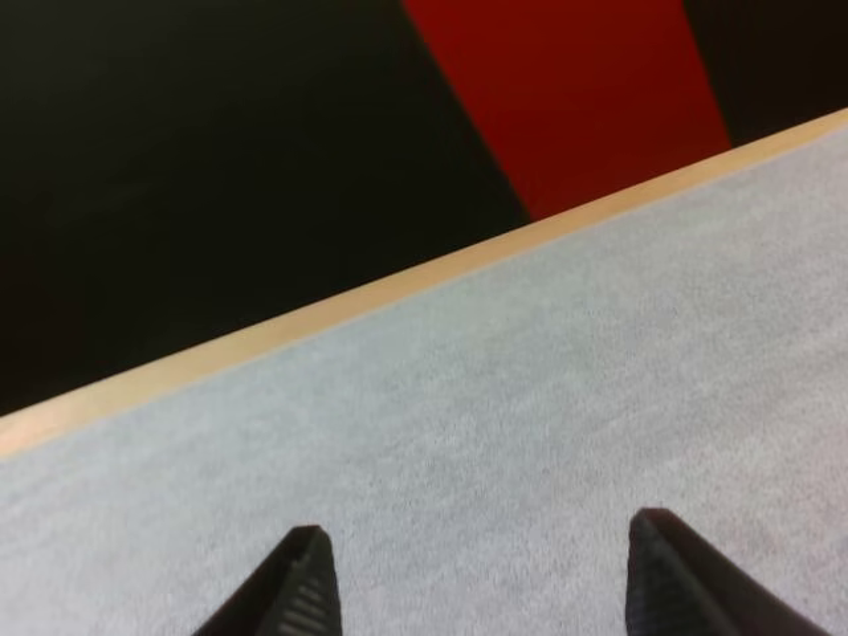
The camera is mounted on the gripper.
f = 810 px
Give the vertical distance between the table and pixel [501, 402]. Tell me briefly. Relative to the table, the height of pixel [501, 402] is 0.0 centimeters.
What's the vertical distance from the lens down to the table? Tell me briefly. The lens's height over the table is 41.8 centimeters.
